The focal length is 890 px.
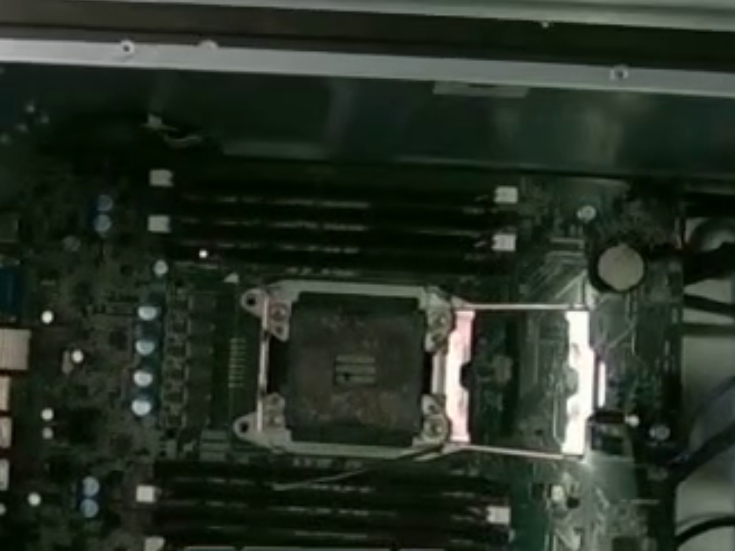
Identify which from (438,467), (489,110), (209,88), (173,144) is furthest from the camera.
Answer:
(438,467)

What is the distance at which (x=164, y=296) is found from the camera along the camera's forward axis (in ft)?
1.250

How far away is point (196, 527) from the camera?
0.375m

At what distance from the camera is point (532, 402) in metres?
0.396

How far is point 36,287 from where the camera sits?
0.375 m

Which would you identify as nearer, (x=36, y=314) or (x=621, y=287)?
(x=36, y=314)

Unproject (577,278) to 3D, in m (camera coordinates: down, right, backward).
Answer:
(0.002, 0.090, -0.403)

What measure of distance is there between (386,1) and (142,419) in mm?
225

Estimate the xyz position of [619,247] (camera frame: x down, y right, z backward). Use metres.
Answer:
(-0.012, 0.108, -0.402)

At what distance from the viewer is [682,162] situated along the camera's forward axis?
0.365 meters

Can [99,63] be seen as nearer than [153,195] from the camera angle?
Yes

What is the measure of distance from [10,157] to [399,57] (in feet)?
0.574

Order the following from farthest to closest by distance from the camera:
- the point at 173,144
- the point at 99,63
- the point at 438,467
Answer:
the point at 438,467
the point at 173,144
the point at 99,63

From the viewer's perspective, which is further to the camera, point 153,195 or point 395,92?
point 153,195

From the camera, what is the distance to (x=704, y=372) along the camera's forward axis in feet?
1.374

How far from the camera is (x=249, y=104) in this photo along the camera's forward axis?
285 mm

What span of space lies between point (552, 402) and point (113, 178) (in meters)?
0.214

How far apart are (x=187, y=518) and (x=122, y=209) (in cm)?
13.7

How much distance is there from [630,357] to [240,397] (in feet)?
0.564

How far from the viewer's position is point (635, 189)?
1.342 feet

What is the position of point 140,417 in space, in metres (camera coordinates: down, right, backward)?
(0.062, -0.099, -0.376)

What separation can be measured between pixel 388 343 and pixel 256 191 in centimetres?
8.8

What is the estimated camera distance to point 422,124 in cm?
31.2
